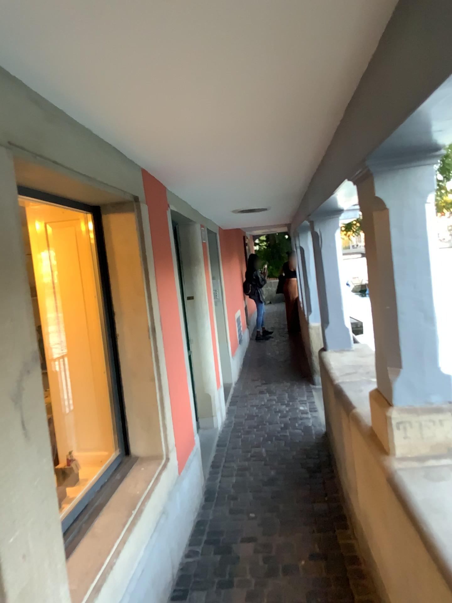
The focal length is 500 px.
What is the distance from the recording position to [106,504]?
2143 millimetres

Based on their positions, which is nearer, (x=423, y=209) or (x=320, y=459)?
(x=423, y=209)

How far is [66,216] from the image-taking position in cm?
270

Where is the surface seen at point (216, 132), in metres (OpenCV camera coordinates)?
(-0.04, -0.70, 2.16)

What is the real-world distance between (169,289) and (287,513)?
4.94 feet

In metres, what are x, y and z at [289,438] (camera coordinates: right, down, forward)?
(0.55, 1.21, 4.22)

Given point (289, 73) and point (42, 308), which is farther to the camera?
point (42, 308)

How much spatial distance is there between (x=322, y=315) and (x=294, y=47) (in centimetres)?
317

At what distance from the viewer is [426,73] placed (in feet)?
3.51

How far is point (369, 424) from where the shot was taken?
2.14 meters

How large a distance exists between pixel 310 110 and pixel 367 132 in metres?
0.40

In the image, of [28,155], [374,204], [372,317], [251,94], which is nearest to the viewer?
[28,155]

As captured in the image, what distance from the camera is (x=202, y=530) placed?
9.39ft

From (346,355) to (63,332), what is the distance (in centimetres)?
202

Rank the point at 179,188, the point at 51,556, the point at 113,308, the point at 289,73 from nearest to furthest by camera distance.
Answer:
1. the point at 51,556
2. the point at 289,73
3. the point at 113,308
4. the point at 179,188

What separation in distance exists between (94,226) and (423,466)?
74.4 inches

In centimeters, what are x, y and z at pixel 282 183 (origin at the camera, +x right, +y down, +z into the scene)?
(41, -79, 356)

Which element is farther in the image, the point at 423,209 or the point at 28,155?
the point at 423,209

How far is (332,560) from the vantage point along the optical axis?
2.45 m

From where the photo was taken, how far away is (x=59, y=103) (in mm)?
1646

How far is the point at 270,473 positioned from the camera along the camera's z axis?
3.56m

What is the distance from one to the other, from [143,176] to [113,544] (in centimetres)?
181

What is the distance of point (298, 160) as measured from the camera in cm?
287
